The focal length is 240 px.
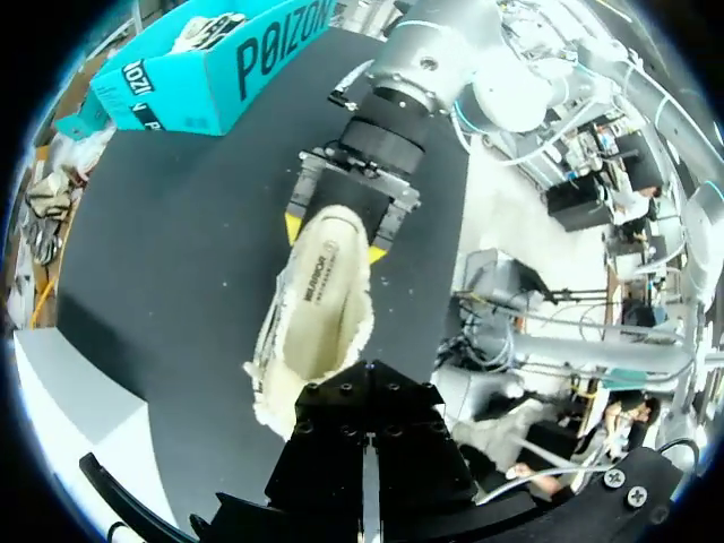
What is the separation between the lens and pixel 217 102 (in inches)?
7.11

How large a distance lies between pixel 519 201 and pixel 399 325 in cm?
177.8

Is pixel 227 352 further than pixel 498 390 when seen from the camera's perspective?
No

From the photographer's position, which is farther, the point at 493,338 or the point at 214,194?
the point at 493,338

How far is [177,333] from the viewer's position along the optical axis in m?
0.21

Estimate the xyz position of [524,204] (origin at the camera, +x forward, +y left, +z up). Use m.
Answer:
(1.550, -1.202, 0.604)

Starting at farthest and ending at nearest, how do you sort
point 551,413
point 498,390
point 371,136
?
point 551,413
point 498,390
point 371,136

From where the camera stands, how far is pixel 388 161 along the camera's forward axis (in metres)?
0.15

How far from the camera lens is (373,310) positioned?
0.30 metres

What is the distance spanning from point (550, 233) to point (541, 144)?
31.95 inches

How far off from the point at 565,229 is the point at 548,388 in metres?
1.59

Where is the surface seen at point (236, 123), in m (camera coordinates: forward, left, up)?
(0.251, 0.198, 0.229)

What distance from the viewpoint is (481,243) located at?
1.33 meters

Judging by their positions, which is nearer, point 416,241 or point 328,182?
point 328,182

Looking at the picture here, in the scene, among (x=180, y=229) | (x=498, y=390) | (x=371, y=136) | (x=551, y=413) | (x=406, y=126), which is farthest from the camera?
(x=551, y=413)

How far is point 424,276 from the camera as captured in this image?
1.063 feet

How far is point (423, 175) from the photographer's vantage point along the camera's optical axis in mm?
338

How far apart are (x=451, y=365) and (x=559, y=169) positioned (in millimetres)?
1791

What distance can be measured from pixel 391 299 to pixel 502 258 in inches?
33.79

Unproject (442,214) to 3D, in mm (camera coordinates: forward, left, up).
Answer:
(344, -107, 100)

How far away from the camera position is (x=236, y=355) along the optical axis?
0.24 metres

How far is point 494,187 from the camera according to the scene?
1434 mm

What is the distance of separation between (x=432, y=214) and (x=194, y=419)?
0.45m
